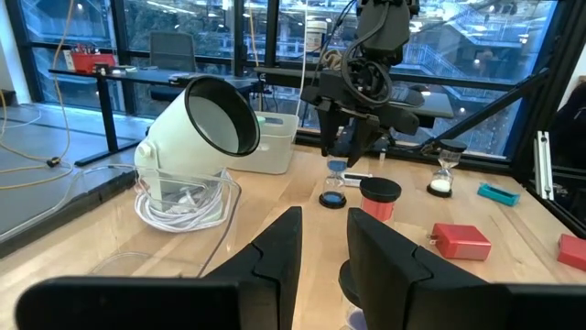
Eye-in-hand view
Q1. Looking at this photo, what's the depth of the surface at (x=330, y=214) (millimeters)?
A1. 465 millimeters

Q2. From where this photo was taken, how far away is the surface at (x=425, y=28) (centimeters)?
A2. 223.5 centimeters

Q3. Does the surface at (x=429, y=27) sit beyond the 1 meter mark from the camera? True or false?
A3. True

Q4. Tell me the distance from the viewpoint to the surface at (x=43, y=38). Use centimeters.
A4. 357.8 centimeters

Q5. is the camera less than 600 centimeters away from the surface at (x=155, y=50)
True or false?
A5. True

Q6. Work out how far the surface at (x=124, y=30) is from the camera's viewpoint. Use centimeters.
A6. 349.5 centimeters

